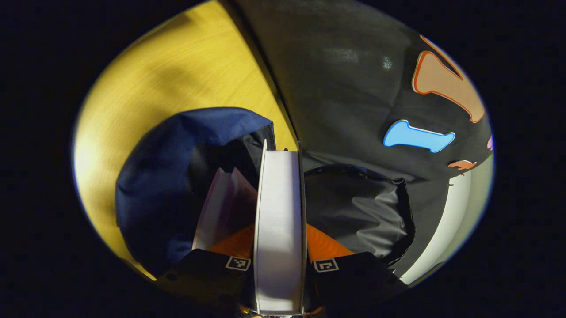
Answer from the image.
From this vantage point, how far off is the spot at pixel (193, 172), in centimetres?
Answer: Estimated at 14.1 centimetres.
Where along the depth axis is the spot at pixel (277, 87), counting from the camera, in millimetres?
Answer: Depth: 338 millimetres.
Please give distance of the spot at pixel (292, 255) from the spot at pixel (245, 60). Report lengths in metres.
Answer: 0.340 metres
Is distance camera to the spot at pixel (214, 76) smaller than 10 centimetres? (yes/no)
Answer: No
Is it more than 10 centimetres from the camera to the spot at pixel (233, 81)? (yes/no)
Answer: Yes
